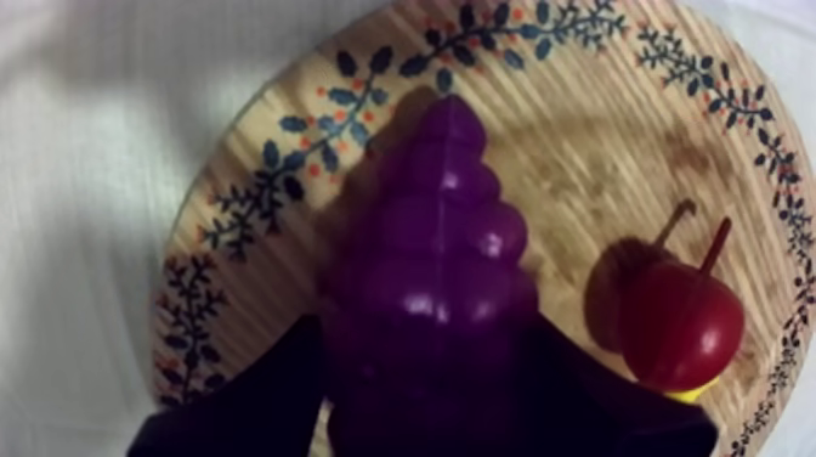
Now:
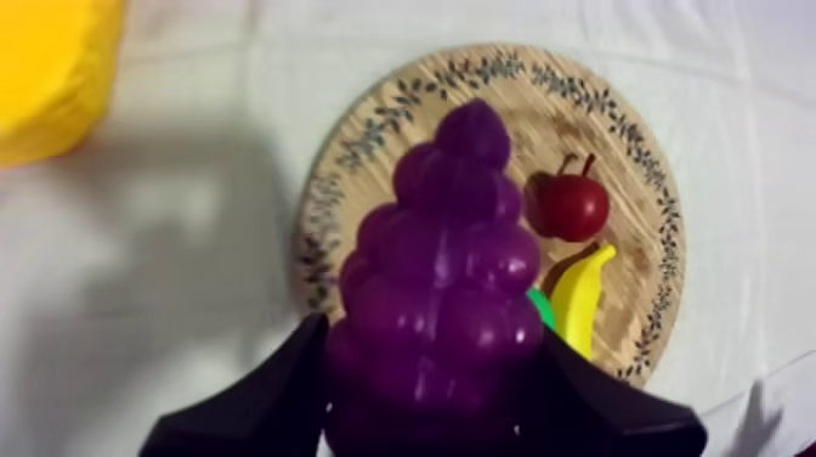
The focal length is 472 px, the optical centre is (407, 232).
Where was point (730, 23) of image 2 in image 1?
out of view
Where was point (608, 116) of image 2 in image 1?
[758, 135]
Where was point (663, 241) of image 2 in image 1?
[785, 340]
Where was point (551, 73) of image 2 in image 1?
[675, 44]
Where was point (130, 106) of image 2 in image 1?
out of view
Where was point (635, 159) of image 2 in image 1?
[782, 214]
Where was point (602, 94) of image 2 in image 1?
[755, 93]
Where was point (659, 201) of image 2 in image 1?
[798, 280]
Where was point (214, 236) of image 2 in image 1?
[46, 339]
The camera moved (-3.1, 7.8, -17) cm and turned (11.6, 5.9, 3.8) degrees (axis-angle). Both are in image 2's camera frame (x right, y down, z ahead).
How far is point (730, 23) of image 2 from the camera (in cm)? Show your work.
Match in image 1: out of view, so can't triangulate
Depth by eye ≈ 41.5 cm
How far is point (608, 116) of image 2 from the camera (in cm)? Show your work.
Match in image 1: (758, 135)
Lens distortion: too large to triangulate
Depth by eye ≈ 35.0 cm
